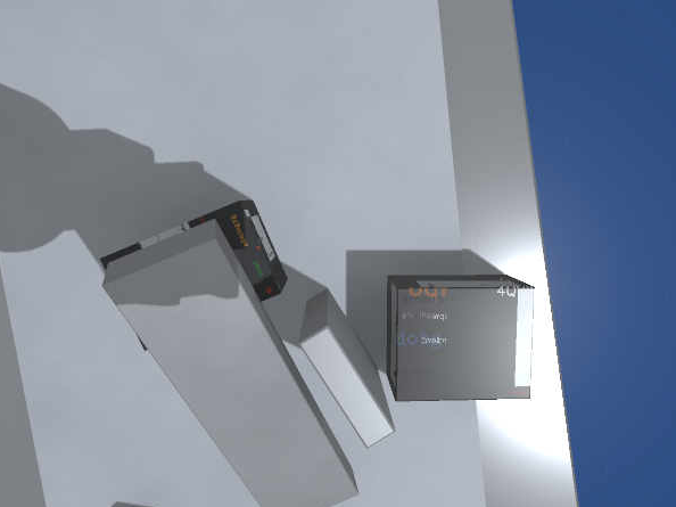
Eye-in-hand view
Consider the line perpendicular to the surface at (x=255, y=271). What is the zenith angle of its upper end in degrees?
0

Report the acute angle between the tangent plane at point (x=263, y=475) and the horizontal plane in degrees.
25

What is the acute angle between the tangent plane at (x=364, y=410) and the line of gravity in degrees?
90

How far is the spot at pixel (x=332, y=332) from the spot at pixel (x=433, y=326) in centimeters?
7.1

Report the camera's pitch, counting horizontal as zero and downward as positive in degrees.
85

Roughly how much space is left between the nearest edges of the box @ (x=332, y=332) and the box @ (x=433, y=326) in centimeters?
0.6

